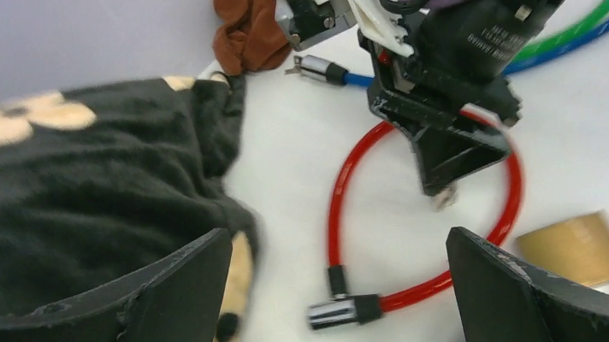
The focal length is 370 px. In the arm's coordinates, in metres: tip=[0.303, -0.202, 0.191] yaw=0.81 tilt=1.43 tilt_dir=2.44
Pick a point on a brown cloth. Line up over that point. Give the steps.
Brown cloth: at (251, 49)
Spot straight below the gripper: (425, 319)
Gap right in the image: about -0.175 m
Gap up in the image: about 0.342 m
Image right, in the arm's axes = (cos(yaw), sin(yaw)) = (cos(0.81), sin(0.81)) = (0.689, 0.724)
Image up, in the arm's axes = (-sin(yaw), cos(yaw)) = (-0.724, 0.689)
Move = gap right * image right + gap up * image up = -0.175 * (0.689, 0.724) + 0.342 * (-0.724, 0.689) = (-0.368, 0.109) m
New position = tip + move = (0.303, -0.202) + (-0.368, 0.109) = (-0.065, -0.093) m
Length of the move = sqrt((-0.368)^2 + 0.109^2) = 0.384 m
Lined up before moving (within 0.02 m)? 0.384 >= 0.02, so no
